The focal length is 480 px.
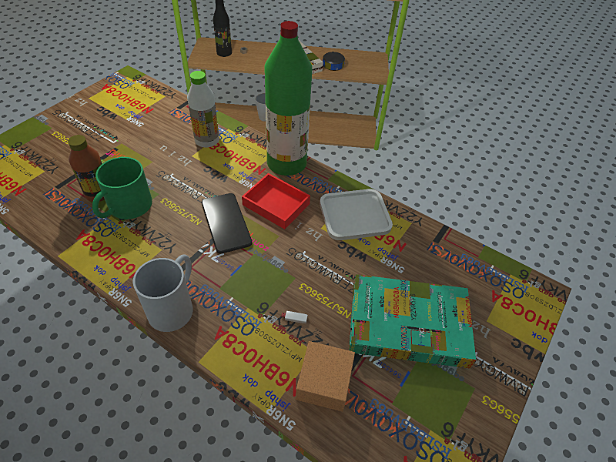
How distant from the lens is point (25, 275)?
155.2cm

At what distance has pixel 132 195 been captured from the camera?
88.7cm

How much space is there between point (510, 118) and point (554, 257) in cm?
81.8

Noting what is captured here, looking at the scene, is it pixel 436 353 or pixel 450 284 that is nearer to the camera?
pixel 436 353

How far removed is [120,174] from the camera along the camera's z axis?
0.94 metres

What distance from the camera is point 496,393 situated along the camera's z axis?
735 mm

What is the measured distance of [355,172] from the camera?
1941 millimetres

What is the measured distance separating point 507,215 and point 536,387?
0.69 metres

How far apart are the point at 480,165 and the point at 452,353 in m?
1.44

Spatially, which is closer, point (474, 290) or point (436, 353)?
point (436, 353)

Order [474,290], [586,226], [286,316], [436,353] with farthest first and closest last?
[586,226] > [474,290] > [286,316] > [436,353]

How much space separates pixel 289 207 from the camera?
37.81 inches

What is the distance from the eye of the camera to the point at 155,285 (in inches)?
30.94

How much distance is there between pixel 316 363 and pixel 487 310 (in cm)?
33.0

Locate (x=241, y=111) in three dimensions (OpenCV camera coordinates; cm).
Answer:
(-30.1, -54.2, 215.0)

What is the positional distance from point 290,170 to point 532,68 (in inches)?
81.62

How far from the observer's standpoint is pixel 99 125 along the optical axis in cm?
110.2

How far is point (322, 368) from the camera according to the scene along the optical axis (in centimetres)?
70.3

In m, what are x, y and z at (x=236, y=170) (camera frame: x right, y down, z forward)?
(-0.155, -0.131, 1.026)

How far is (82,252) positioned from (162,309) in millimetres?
253

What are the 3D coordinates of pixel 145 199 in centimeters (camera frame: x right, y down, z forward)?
(-31.4, -6.0, 92.2)

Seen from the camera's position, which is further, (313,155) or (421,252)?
(313,155)

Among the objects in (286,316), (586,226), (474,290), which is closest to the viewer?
(286,316)
